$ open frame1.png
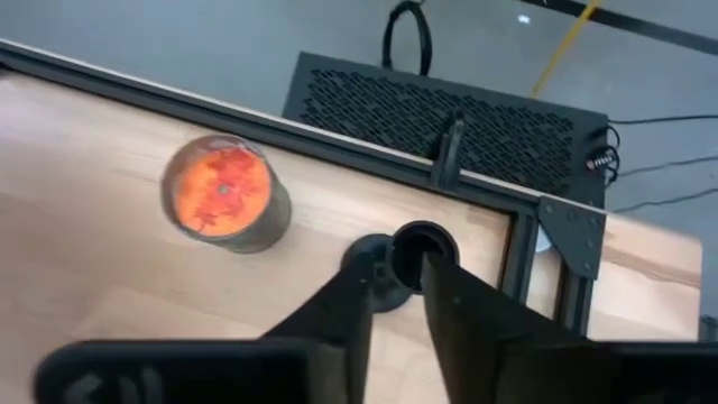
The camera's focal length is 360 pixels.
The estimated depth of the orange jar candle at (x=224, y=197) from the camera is 257 millimeters.
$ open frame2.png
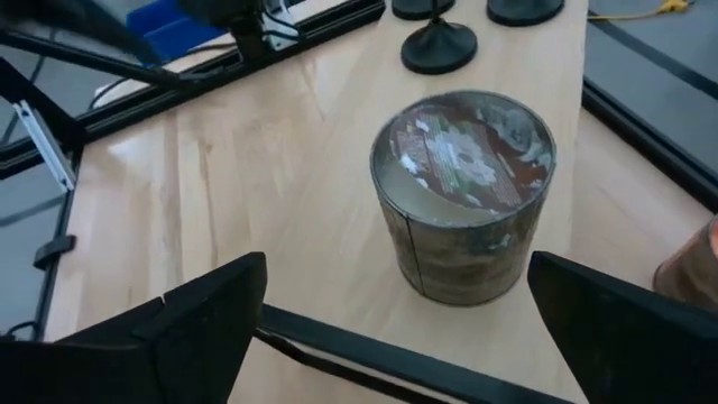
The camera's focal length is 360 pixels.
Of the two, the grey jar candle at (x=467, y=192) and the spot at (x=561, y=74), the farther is the spot at (x=561, y=74).
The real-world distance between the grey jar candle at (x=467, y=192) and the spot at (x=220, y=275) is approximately 95 millimeters.
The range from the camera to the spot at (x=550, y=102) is 271 millimeters.
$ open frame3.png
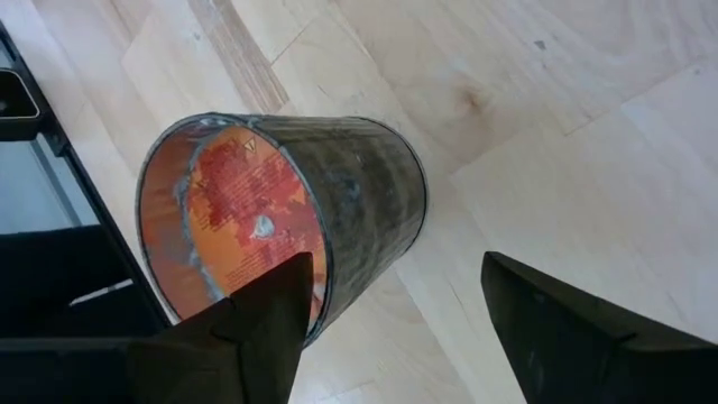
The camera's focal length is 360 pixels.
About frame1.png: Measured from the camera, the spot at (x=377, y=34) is 1367 millimeters away.
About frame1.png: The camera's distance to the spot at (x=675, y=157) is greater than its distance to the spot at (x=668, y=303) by 967 millimeters.
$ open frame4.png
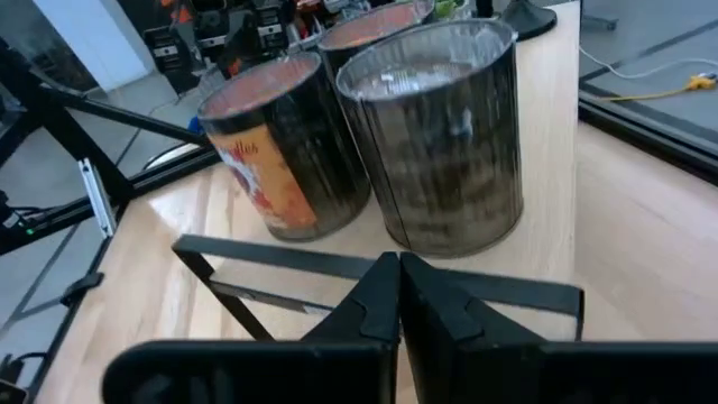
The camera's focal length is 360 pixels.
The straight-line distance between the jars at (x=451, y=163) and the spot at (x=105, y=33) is 5748 millimeters.
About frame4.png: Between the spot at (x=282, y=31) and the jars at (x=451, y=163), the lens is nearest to the jars at (x=451, y=163).
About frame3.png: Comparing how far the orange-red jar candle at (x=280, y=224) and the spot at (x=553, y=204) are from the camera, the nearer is the orange-red jar candle at (x=280, y=224).
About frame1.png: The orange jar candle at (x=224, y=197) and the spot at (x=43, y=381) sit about 232 millimeters from each other.
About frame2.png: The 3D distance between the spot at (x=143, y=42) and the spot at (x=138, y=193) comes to 420 millimeters.
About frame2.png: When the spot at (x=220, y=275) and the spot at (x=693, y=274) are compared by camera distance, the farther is the spot at (x=693, y=274).
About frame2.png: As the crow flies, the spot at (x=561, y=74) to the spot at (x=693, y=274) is 179 millimeters.
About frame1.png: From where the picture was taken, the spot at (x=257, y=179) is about 262 millimeters away.
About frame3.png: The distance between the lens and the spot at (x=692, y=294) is 134 millimeters.
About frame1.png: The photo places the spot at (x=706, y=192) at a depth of 1253 millimeters.
